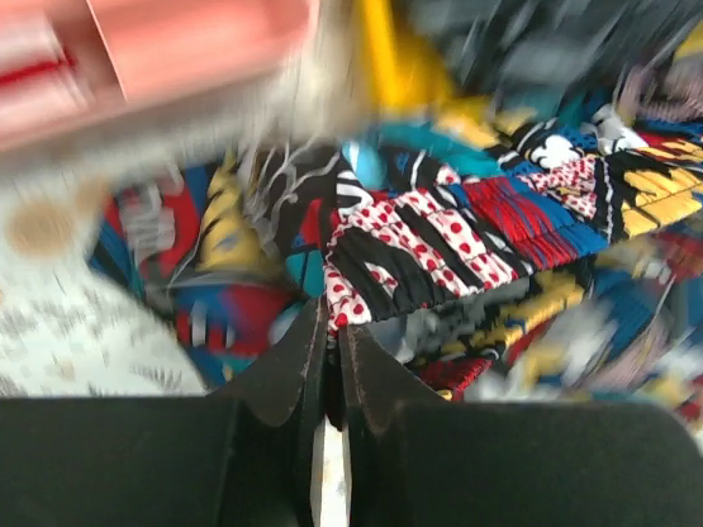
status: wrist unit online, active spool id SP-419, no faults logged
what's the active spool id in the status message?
the active spool id is SP-419.
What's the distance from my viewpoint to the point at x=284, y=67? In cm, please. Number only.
35.9
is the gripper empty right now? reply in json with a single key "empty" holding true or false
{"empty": false}
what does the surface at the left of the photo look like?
whitish with faint brownish marks
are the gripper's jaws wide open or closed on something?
closed on some fabric
